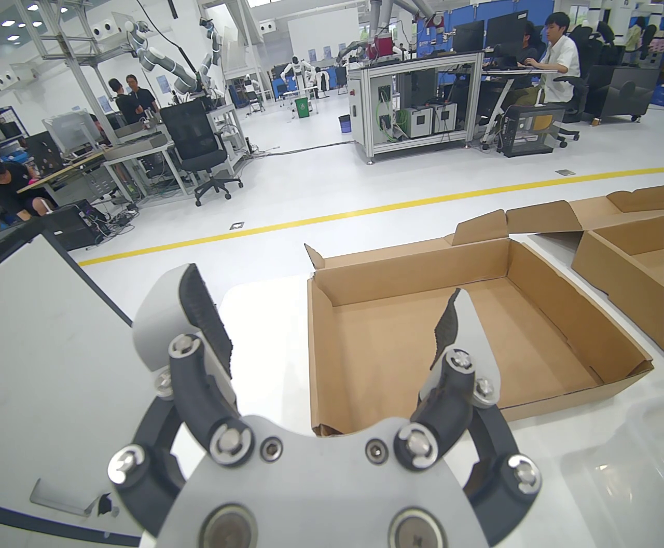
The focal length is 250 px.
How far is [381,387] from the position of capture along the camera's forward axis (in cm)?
29.6

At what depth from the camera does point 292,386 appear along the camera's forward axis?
33.0 centimetres

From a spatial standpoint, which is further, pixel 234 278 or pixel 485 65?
pixel 485 65

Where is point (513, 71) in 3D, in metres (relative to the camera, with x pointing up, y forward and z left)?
(1.980, 2.186, -1.839)

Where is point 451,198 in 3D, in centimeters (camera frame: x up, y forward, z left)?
(65.6, 204.7, -107.3)

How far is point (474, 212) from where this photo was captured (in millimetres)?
1846

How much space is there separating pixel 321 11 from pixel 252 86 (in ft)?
6.934

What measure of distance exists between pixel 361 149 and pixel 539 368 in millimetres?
3638

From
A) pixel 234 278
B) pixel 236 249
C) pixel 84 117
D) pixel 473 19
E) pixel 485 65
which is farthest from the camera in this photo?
pixel 84 117

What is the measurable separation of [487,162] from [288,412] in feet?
9.937

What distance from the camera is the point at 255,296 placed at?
475mm

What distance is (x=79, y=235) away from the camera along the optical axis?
262.7cm

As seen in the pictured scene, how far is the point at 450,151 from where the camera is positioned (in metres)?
2.782

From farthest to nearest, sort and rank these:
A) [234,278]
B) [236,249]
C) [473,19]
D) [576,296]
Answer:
1. [473,19]
2. [236,249]
3. [234,278]
4. [576,296]

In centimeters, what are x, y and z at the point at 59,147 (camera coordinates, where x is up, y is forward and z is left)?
(181.7, 316.1, 369.7)

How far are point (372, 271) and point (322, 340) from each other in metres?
0.146

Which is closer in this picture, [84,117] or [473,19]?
[473,19]

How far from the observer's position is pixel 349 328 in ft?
1.223

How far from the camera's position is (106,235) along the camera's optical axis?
9.041 ft

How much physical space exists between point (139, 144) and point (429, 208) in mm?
3422

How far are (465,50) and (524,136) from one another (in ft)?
4.015

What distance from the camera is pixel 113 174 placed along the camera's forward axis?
3.134 metres

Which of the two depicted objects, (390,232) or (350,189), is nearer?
(390,232)
